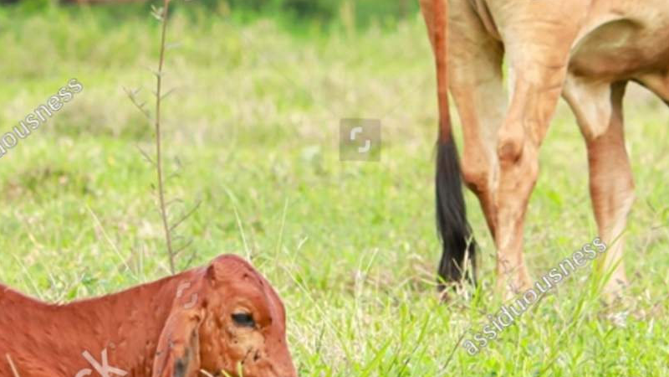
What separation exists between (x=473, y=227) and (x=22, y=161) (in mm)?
3276

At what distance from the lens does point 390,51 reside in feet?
85.0

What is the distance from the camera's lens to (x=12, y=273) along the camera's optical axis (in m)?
11.3

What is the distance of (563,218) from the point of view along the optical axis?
551 inches

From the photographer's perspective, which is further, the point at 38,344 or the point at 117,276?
the point at 117,276

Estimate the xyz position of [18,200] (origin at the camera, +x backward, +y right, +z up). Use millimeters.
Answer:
(-14613, -1457, -56)

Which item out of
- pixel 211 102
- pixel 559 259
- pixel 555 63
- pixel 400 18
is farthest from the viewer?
pixel 400 18

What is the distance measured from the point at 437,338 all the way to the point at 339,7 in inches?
1007

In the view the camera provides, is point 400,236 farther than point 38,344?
Yes

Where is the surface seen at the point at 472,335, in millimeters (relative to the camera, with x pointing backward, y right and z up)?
(-8834, 383, -408)

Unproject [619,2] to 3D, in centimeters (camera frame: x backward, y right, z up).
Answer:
(-1050, 94, 61)

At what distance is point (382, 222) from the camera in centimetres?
1387

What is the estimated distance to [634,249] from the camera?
12.8 metres

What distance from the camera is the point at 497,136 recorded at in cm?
1051

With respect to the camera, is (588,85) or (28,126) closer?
(588,85)

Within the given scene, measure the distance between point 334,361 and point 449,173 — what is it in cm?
183

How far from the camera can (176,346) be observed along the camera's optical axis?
7278 mm

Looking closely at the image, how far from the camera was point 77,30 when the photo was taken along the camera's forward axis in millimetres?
25689

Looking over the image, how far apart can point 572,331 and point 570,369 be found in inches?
25.1

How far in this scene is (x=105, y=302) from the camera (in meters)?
7.63

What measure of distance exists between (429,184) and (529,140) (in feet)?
19.2

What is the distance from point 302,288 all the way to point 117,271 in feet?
3.31

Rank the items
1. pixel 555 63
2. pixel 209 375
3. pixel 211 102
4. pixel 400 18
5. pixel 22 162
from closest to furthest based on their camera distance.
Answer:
pixel 209 375 < pixel 555 63 < pixel 22 162 < pixel 211 102 < pixel 400 18
